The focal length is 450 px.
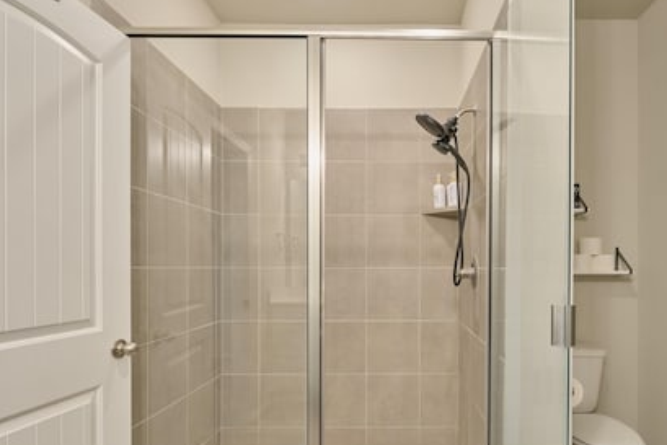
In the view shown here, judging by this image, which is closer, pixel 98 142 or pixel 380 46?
pixel 98 142

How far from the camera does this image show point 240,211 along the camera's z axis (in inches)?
70.7

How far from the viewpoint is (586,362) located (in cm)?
209

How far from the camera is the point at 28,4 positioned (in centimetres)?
132

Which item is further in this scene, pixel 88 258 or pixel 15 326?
pixel 88 258

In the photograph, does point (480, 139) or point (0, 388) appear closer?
point (0, 388)

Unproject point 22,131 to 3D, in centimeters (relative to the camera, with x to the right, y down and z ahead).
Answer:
(-76, -22, 128)

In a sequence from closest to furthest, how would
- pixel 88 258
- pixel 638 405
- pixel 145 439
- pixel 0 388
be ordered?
pixel 0 388
pixel 88 258
pixel 145 439
pixel 638 405

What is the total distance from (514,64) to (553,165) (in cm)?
53

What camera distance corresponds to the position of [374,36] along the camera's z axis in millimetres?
1691

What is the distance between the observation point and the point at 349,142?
273 centimetres

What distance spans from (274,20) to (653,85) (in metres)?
2.24

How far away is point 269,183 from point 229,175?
0.54 feet

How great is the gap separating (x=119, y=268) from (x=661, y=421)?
2.64 m

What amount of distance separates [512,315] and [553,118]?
2.02ft

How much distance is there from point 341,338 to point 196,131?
1414 mm

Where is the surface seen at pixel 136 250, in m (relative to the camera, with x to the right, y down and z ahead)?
(-0.71, 0.11, 1.79)

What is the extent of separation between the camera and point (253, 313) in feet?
5.77

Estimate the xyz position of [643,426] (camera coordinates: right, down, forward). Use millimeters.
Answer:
(1765, 1159, 2206)

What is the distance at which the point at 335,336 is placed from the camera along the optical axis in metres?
2.66

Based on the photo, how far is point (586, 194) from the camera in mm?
2447

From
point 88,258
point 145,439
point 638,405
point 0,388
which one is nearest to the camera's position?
point 0,388

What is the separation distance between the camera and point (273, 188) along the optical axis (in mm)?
1772
